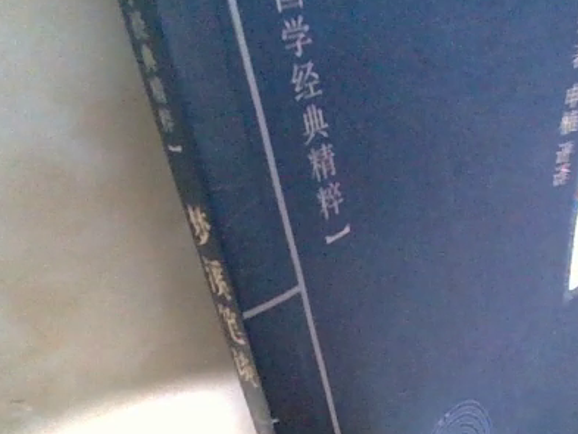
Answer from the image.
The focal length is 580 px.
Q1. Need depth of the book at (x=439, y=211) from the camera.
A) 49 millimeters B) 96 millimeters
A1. B)

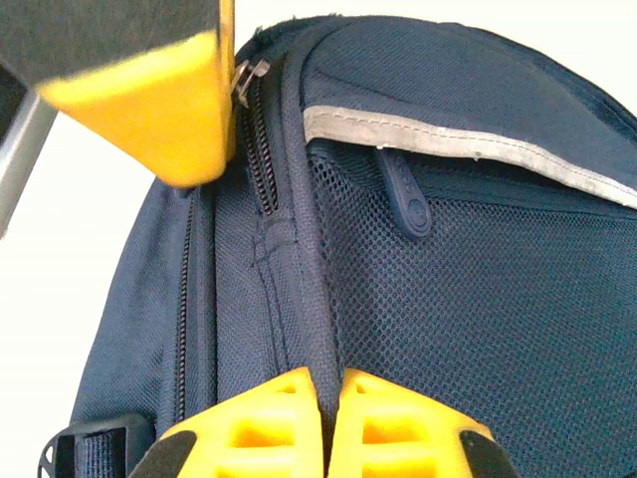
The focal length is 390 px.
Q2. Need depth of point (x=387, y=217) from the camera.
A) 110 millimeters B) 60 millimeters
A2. A)

